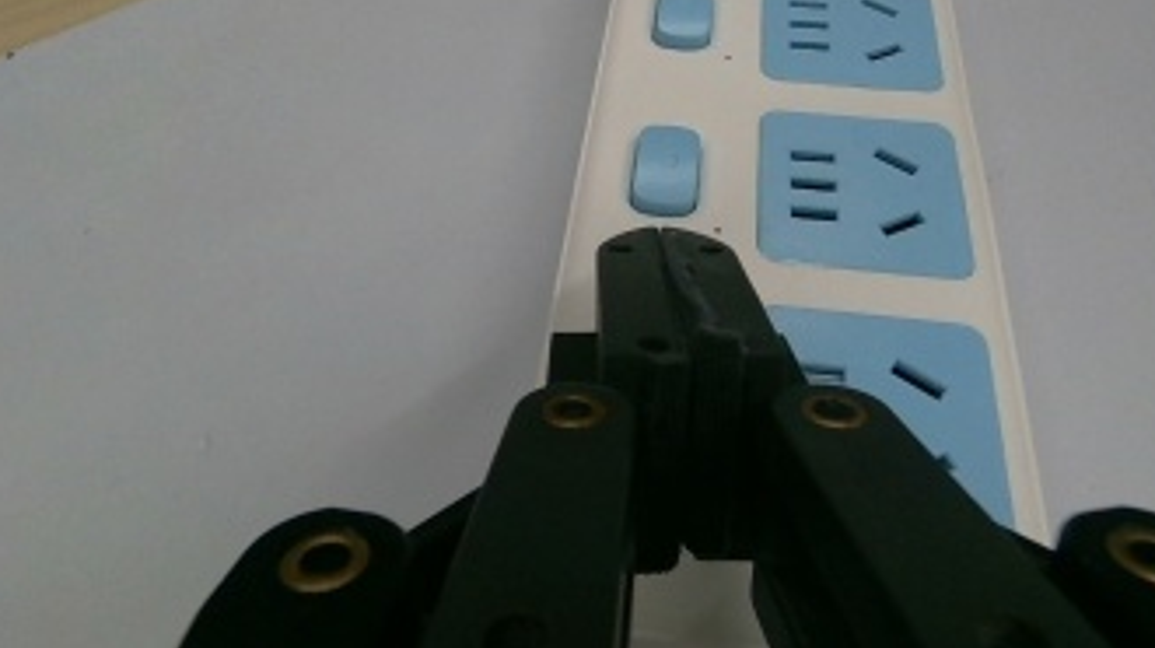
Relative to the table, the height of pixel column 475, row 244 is 0 millimeters.
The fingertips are 31 millimeters off the table.
